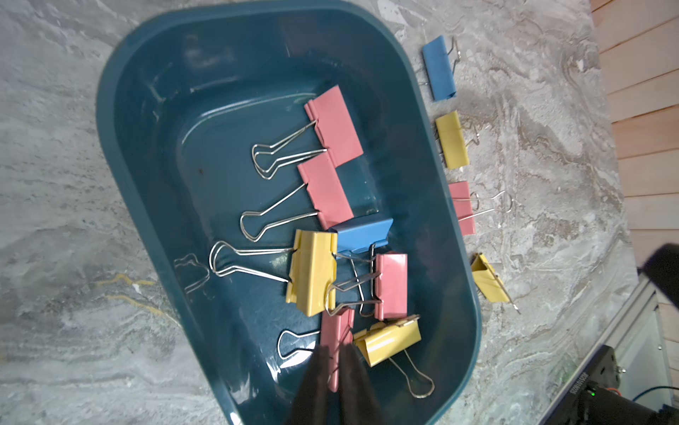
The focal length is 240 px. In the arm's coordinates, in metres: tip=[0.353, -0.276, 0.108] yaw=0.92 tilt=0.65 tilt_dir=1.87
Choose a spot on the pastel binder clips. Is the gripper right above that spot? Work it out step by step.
Pastel binder clips: pixel (312, 271)
Going straight down, the gripper lands at: (289, 300)
Offset right in the image ≈ 0.010 m
Offset up in the image ≈ 0.021 m
Image right, in the arm's axes = (cos(yaw), sin(yaw)) = (cos(0.92), sin(0.92)) = (0.606, 0.796)
Image up, in the arm's axes = (-sin(yaw), cos(yaw)) = (-0.796, 0.606)
Move = offset right * image right + offset up * image up = 0.010 * (0.606, 0.796) + 0.021 * (-0.796, 0.606) = (-0.011, 0.021) m
Goal = tip + move = (0.353, -0.276) + (-0.011, 0.021) = (0.342, -0.255) m
Distance to move = sqrt((-0.011)^2 + 0.021^2) = 0.024 m
Lined up (within 0.02 m)? 0.024 >= 0.02, so no
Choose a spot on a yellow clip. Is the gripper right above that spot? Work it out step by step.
Yellow clip: pixel (389, 340)
Going straight down, the gripper lands at: (289, 300)
Offset right in the image ≈ 0.077 m
Offset up in the image ≈ -0.035 m
Image right, in the arm's axes = (cos(yaw), sin(yaw)) = (cos(0.92), sin(0.92)) = (0.606, 0.796)
Image up, in the arm's axes = (-sin(yaw), cos(yaw)) = (-0.796, 0.606)
Move = offset right * image right + offset up * image up = 0.077 * (0.606, 0.796) + (-0.035) * (-0.796, 0.606) = (0.075, 0.040) m
Goal = tip + move = (0.353, -0.276) + (0.075, 0.040) = (0.428, -0.236) m
Distance to move = sqrt(0.075^2 + 0.040^2) = 0.085 m
Lined up (within 0.02 m)? 0.085 >= 0.02, so no
